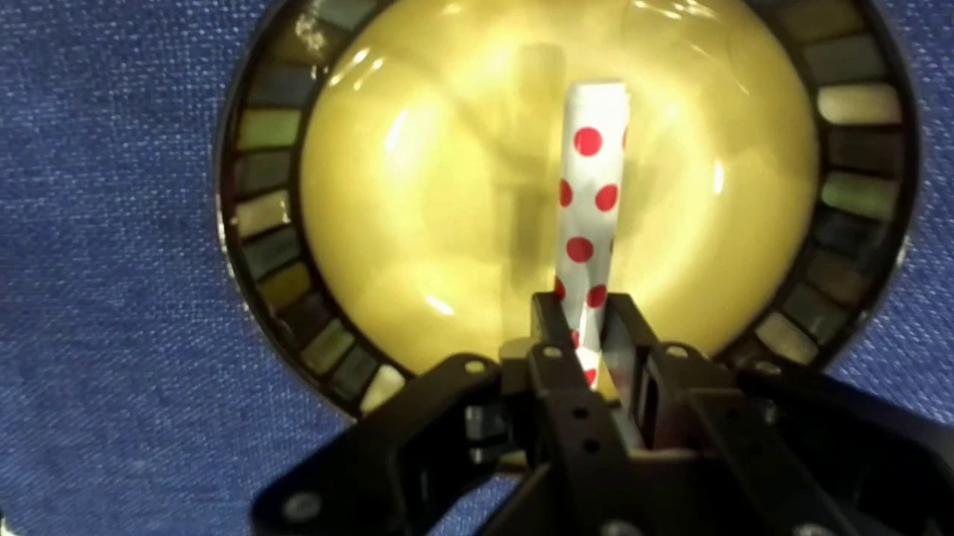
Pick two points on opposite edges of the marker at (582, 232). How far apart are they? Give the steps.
Actual size: about 1.6 cm
Edge pixels: (558, 230), (613, 235)
Apparent size = sqrt((613 - 558)^2 + (235 - 230)^2) = 55 px
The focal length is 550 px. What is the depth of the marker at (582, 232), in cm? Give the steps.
Depth = focal length * actual size / apparent size = 550 * 1.6 / 55 = 16.0 cm
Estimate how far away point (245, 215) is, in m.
0.15
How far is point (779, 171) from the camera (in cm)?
18.2
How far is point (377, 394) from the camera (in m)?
0.18
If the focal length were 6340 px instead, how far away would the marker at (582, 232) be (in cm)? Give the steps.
Depth = focal length * actual size / apparent size = 6340 * 1.6 / 55 = 184.4 cm
